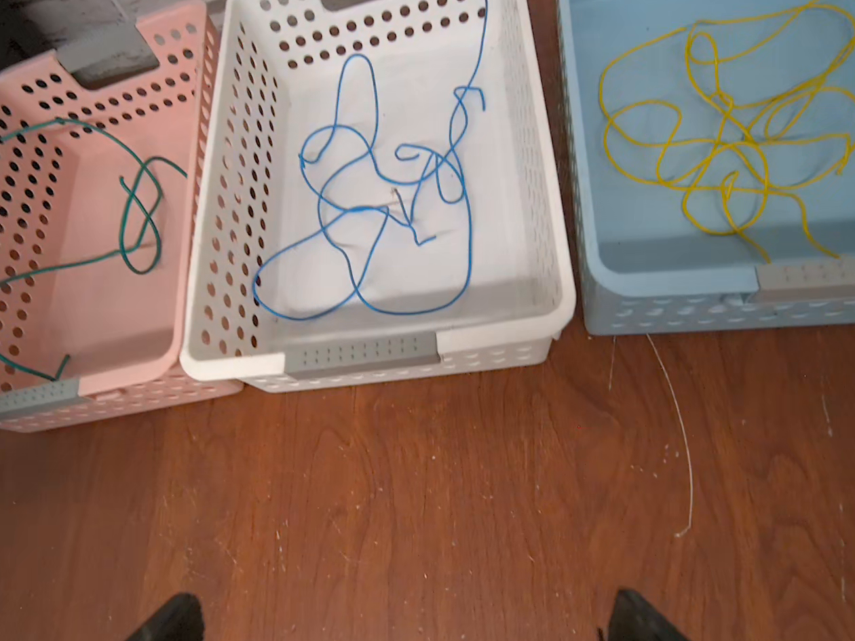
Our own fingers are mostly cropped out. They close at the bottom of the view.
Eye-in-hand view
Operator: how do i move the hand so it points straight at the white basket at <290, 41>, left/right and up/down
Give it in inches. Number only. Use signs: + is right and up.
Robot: (-3.8, +5.4)
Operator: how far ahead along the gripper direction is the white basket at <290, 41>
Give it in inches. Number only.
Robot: 14.6
